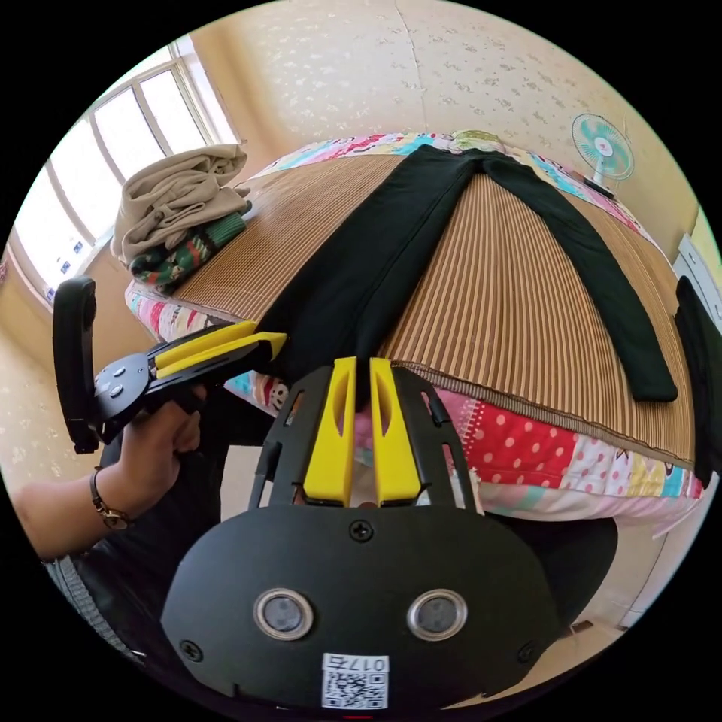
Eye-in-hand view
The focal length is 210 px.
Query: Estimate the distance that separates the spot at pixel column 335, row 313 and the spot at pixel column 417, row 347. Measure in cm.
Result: approximately 8 cm
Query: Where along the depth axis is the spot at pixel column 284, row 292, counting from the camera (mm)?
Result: approximately 218 mm
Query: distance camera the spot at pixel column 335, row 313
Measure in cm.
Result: approximately 19 cm
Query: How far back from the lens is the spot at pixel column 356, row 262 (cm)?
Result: approximately 23 cm
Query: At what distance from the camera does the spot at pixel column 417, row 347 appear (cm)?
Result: approximately 17 cm
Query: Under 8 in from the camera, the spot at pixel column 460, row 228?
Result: no
